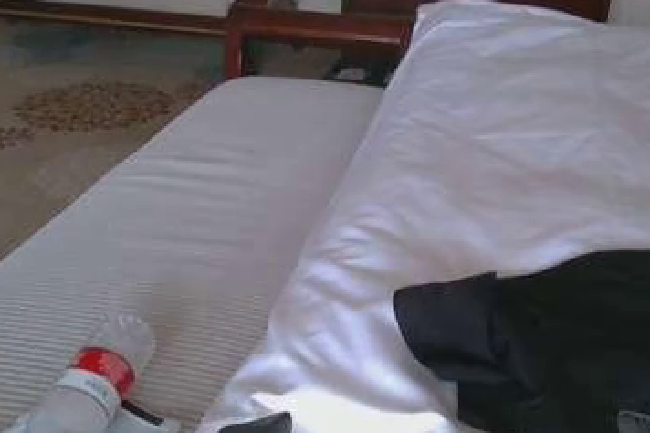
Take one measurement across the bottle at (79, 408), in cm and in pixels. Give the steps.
True size ≈ 6.2 cm
Opposite edges: (52, 387), (105, 429)
Apparent size = √((105 − 52)² + (429 − 387)²) = 68 px
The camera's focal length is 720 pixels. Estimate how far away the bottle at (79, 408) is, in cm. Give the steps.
Depth = focal length × true size ÷ apparent size = 720 × 6.2 ÷ 68 = 65.6 cm
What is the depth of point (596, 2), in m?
2.999
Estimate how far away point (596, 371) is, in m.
0.512
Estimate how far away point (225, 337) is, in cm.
84.1
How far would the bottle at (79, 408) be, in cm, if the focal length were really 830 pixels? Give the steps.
Depth = focal length × true size ÷ apparent size = 830 × 6.2 ÷ 68 = 75.7 cm
